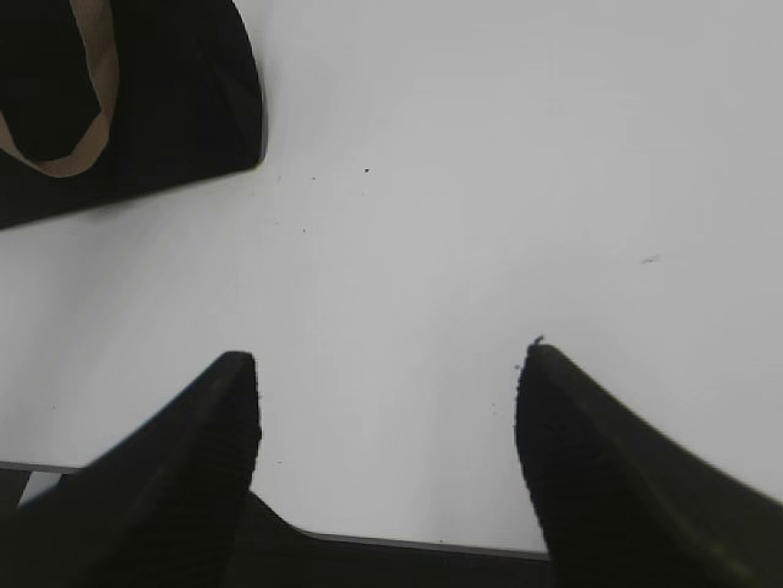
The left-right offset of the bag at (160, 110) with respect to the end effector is 16.2 cm left.
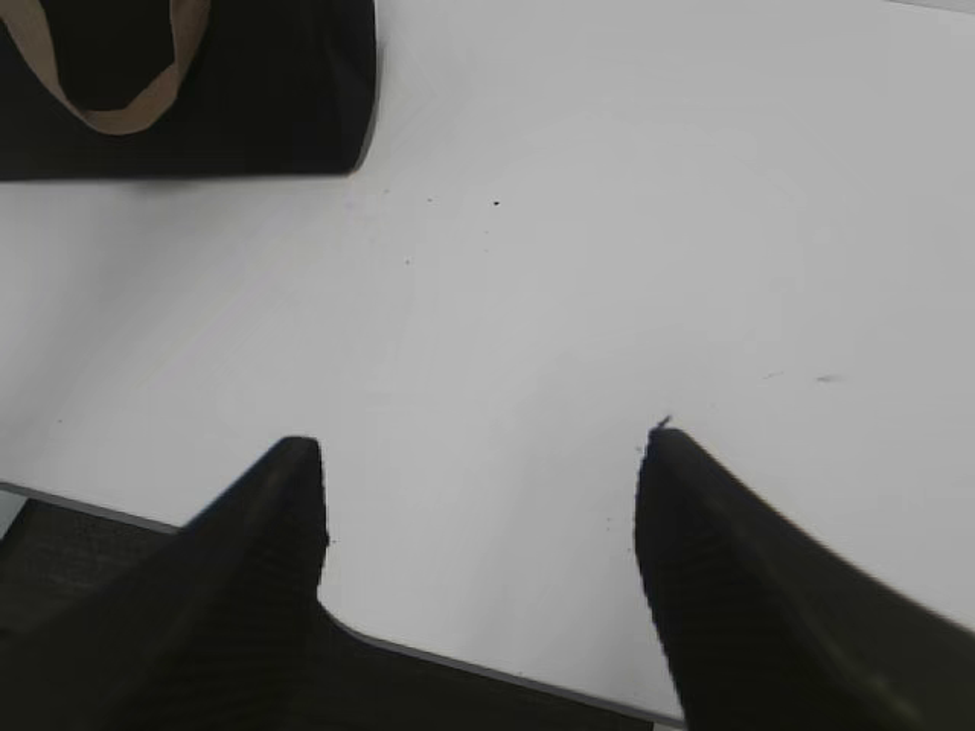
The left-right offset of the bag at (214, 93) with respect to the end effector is 15.2 cm left.
